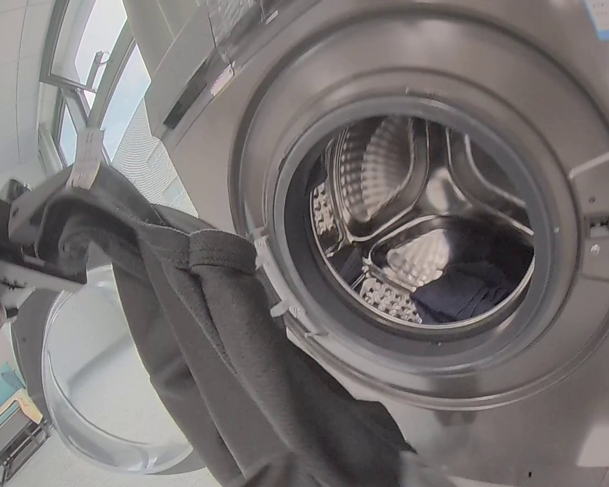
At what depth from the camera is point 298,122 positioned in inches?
11.52

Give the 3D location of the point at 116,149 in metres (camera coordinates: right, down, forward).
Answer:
(-1.555, -0.839, 2.154)

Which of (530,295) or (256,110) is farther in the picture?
(256,110)

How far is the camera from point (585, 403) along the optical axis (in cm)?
18.0

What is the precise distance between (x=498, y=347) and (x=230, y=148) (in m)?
0.384

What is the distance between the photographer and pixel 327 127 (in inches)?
10.52

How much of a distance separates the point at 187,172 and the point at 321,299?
28.0 centimetres

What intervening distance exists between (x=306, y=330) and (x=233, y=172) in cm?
25.7

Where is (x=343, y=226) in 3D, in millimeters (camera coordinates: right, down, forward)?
(90, -40, 664)

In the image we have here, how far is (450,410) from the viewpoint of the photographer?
30.2 centimetres

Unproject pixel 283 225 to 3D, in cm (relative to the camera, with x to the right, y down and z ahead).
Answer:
(-2.6, -2.2, 35.7)

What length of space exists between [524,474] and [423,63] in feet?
1.811

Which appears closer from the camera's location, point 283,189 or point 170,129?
point 283,189

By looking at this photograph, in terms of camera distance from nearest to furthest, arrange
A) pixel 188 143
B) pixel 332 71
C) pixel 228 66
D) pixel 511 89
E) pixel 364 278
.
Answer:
pixel 511 89
pixel 332 71
pixel 228 66
pixel 188 143
pixel 364 278

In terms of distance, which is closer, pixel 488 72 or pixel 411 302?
pixel 488 72

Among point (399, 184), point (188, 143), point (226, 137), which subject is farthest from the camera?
point (399, 184)

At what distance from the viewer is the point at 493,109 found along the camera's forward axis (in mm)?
181

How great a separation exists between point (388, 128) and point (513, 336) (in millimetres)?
444

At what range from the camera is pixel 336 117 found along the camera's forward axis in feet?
0.843

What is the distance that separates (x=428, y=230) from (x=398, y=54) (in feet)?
1.287

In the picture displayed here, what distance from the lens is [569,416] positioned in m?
0.195

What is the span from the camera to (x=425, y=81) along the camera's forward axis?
0.671ft

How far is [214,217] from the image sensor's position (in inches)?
17.07
